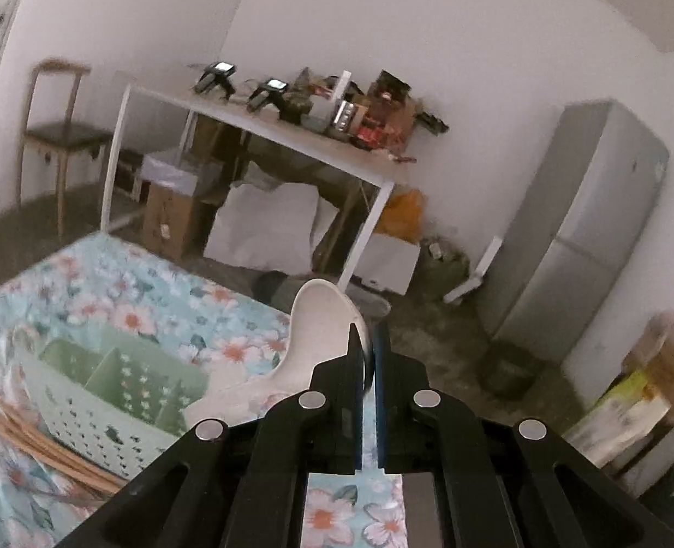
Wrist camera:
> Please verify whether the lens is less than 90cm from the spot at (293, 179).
No
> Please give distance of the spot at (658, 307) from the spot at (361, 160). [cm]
191cm
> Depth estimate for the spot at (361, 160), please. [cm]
109cm
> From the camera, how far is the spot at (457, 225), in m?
2.30m
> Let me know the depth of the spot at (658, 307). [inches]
51in
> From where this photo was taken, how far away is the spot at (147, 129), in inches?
79in
